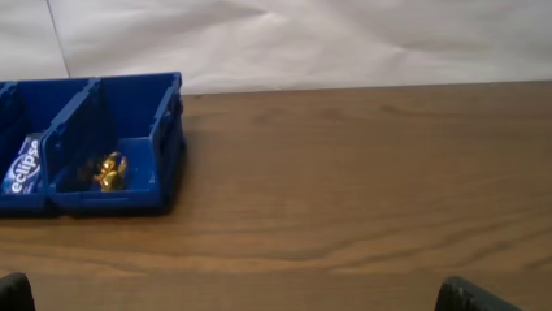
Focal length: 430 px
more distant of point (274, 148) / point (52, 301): Point (274, 148)
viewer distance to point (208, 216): 15.1 inches
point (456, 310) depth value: 3.8 inches
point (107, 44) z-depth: 22.7 inches
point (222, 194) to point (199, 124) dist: 6.2 inches
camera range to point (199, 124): 21.3 inches
